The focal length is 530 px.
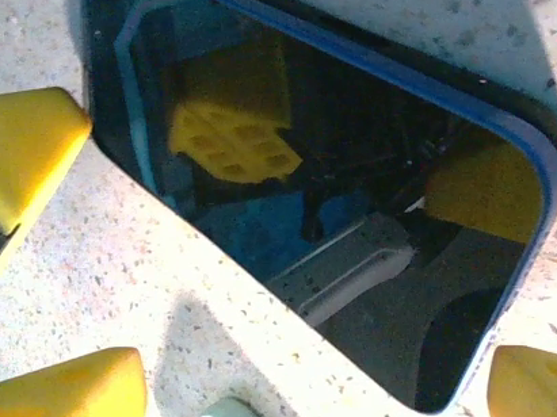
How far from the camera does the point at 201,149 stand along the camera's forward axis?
0.15m

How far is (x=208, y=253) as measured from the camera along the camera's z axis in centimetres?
18.2

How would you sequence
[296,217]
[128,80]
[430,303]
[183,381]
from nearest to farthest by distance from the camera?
[430,303]
[296,217]
[128,80]
[183,381]

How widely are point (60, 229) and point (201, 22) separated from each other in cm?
15.4

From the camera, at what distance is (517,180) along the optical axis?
93 millimetres

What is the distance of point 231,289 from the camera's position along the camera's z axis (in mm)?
180

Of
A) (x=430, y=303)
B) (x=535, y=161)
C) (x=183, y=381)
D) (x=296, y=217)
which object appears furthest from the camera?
(x=183, y=381)

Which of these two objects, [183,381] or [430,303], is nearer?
[430,303]

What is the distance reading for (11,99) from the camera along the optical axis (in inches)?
5.28

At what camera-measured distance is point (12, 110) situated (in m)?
0.13

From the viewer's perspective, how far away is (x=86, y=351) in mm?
274

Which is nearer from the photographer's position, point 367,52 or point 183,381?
point 367,52

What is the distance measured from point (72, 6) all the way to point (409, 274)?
6.14 inches

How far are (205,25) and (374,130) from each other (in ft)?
0.18

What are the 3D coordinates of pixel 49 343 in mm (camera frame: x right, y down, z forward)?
(-126, 74, 303)

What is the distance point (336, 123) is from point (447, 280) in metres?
0.04

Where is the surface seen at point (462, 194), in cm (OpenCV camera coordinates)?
(3.6, -0.3, 10.2)

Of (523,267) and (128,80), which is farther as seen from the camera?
(128,80)

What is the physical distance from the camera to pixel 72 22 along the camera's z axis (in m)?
0.20

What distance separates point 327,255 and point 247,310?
53mm

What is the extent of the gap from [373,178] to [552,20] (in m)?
0.05

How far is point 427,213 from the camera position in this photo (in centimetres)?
11.0

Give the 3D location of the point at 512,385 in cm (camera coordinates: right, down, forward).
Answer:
(3.5, 2.7, 8.0)
